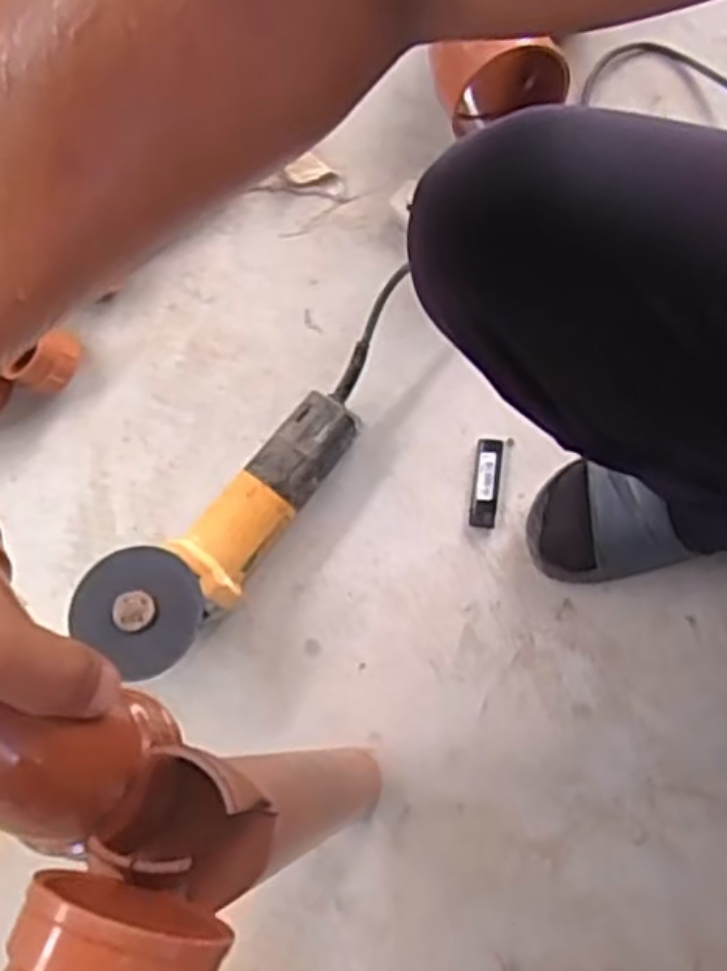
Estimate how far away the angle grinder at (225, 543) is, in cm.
74.0
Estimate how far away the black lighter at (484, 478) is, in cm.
78.4
